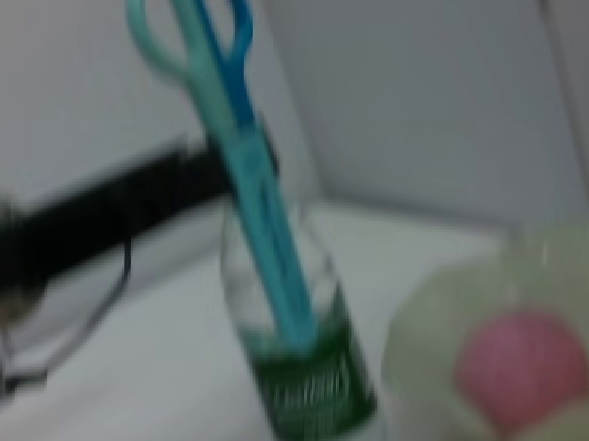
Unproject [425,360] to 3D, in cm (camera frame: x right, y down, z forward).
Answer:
(7.0, 7.5, 49.4)

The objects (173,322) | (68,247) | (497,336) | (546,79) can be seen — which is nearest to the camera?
(68,247)

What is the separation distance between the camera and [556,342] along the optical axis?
44.4 centimetres

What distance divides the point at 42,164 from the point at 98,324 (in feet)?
0.517

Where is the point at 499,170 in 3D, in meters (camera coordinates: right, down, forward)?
(0.157, -0.038, 0.705)

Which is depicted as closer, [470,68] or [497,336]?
[497,336]

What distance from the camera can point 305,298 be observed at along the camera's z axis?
43.0 cm

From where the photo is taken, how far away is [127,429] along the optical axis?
62.0 centimetres

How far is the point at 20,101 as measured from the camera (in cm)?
82.6

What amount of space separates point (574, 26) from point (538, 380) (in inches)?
9.89

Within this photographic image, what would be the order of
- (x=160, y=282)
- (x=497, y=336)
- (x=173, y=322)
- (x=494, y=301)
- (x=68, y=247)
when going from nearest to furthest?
(x=68, y=247), (x=497, y=336), (x=494, y=301), (x=173, y=322), (x=160, y=282)

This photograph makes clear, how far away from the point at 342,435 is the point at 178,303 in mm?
391

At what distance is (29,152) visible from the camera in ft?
2.741

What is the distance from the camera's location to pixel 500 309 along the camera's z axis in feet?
1.780

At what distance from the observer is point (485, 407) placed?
1.456ft

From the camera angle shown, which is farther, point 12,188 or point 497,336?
point 12,188

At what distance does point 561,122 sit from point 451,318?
181 mm

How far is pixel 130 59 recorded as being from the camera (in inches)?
34.21

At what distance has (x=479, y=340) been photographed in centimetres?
45.5

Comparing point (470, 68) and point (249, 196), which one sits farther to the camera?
point (470, 68)

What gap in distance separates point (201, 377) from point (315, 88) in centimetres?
35.8

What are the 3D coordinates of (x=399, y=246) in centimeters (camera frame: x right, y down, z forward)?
(9.1, 2.2, 78.9)

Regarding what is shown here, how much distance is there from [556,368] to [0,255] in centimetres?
25.7
